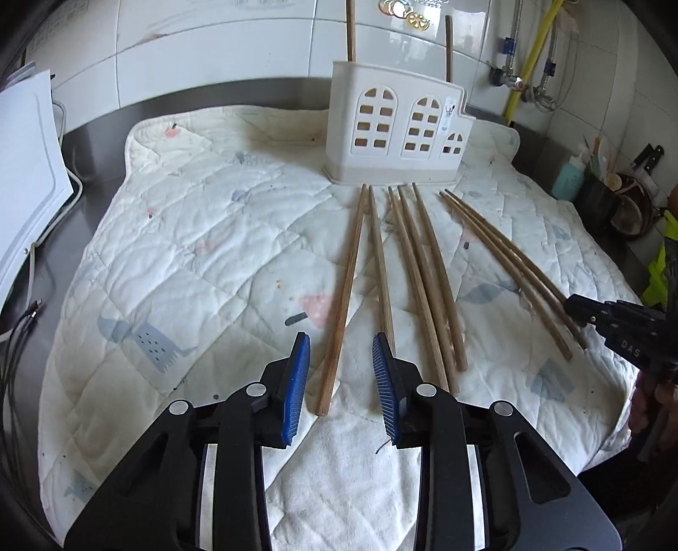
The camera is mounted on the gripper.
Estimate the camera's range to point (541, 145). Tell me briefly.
48.8 cm from the camera.
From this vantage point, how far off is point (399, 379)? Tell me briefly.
Approximately 8.0 cm.
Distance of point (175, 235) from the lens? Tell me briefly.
20.2 cm or so.
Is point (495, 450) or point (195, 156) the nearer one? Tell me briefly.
Point (495, 450), by the look of it.
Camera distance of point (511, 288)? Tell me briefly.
Maybe 20.1 cm.
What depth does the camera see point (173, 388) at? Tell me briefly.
That's 11.5 cm.
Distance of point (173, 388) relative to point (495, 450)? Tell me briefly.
My estimate is 15.2 cm.
